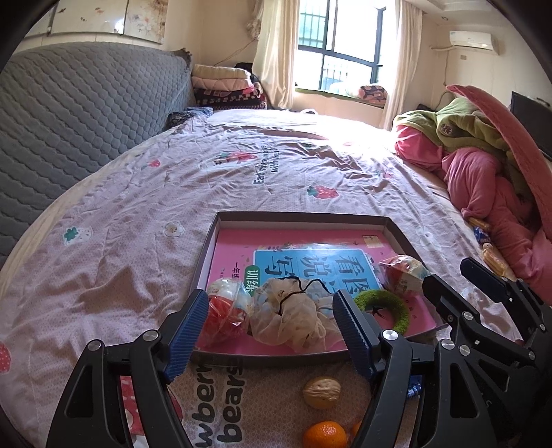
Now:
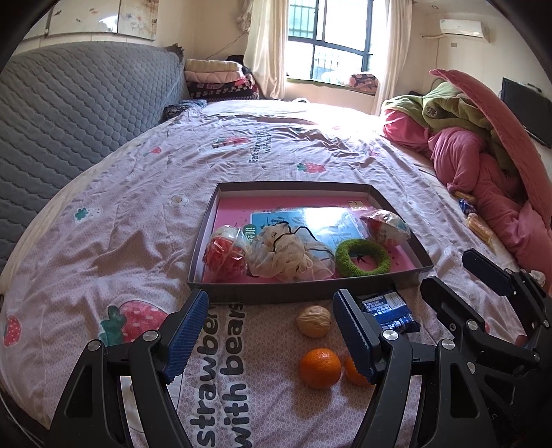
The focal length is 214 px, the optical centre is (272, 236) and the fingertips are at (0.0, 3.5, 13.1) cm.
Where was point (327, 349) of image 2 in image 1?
[333, 423]
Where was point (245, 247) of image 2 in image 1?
[246, 307]
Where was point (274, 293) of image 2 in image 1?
[278, 360]
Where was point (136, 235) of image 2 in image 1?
[124, 271]
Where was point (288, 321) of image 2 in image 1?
[293, 391]
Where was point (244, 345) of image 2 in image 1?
[243, 415]
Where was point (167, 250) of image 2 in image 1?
[158, 292]
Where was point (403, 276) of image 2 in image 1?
[421, 337]
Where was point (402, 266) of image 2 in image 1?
[421, 322]
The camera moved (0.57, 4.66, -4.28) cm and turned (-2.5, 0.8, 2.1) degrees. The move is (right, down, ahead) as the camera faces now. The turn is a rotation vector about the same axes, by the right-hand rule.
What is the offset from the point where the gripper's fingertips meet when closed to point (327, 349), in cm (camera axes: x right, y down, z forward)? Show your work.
Same point in image 1: (333, 423)
Lens distortion: too large to triangulate
Estimated depth ≈ 17.2 cm
Right of the camera ≈ 5.0 cm
Down from the camera ≈ 10.4 cm
From the fingertips = (right, down, depth) - fingertips = (5.0, 10.4, 17.2) - (0.0, 3.5, 13.1) = (5.0, 6.9, 4.1) cm
If I closed now, would that point be between the fingertips? no
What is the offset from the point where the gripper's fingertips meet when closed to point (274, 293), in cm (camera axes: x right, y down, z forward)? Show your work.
Same point in image 1: (278, 360)
Lens distortion: too large to triangulate
Estimated depth ≈ 21.4 cm
Right of the camera ≈ 0.1 cm
Down from the camera ≈ 5.9 cm
From the fingertips = (right, down, depth) - fingertips = (0.1, 5.9, 21.4) - (0.0, 3.5, 13.1) = (0.1, 2.4, 8.3) cm
If I closed now, would that point be between the fingertips? no
